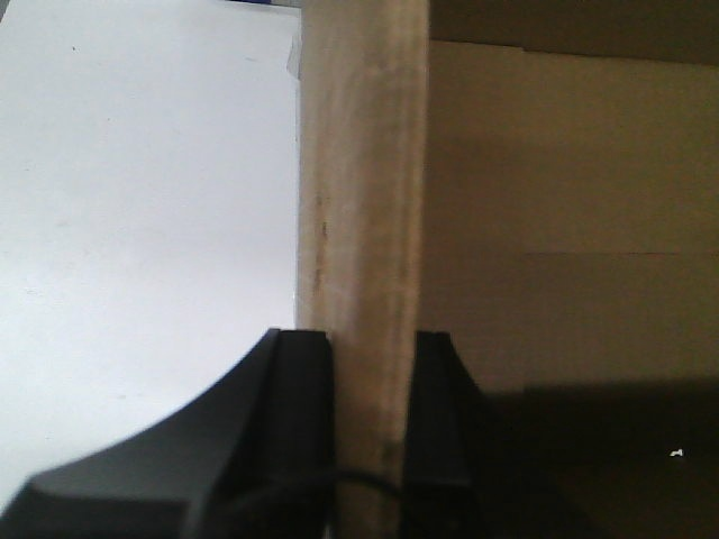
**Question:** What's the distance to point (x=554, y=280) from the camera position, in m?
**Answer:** 0.341 meters.

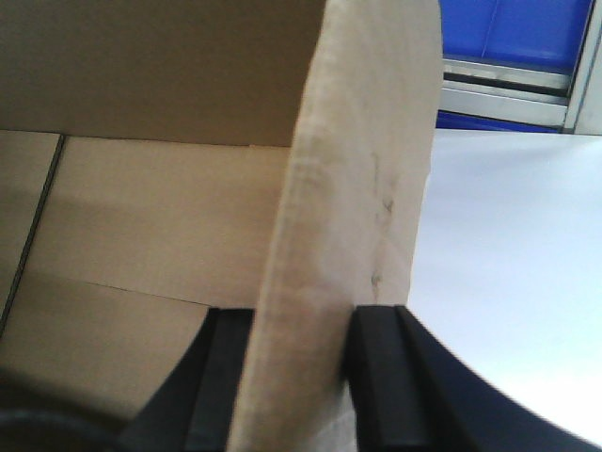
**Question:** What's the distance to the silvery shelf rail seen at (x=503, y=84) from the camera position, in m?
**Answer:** 0.731 meters.

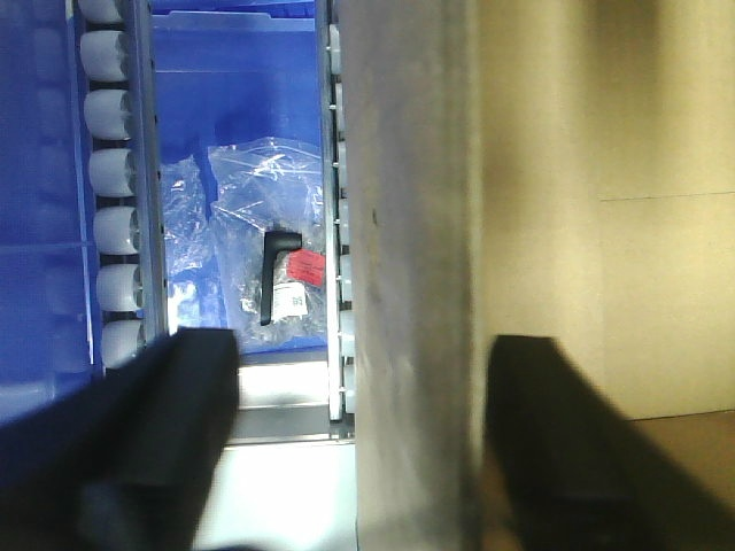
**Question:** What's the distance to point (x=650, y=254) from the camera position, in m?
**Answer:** 0.308 meters.

